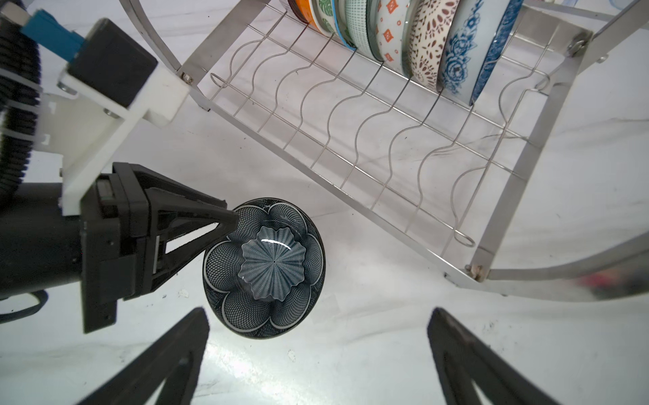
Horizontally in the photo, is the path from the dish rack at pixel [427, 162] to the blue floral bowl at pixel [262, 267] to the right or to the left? left
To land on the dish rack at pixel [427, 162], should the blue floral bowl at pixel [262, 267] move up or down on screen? up
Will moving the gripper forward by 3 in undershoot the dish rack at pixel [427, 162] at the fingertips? Yes.
